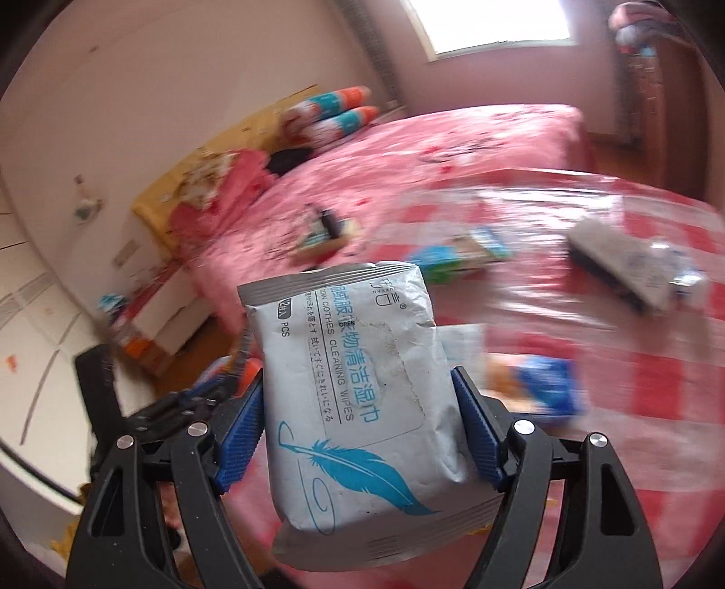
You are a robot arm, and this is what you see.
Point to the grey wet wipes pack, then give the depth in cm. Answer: (358,385), 9.7cm
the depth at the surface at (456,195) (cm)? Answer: About 43.6cm
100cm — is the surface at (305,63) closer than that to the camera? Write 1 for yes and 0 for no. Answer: 0
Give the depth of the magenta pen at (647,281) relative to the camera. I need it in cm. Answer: Magenta pen not visible
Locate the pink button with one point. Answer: No pink button in view
